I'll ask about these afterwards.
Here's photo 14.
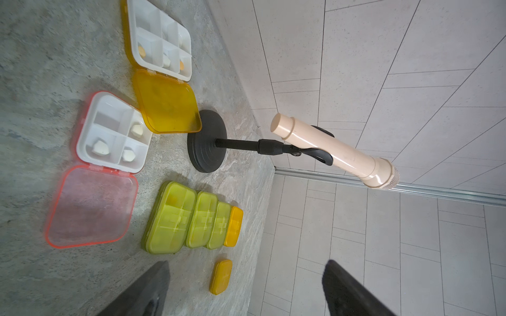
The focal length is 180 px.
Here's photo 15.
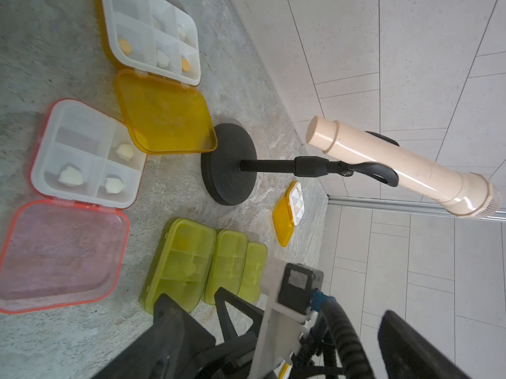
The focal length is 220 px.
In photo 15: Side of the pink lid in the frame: left.
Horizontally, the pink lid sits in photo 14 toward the left.
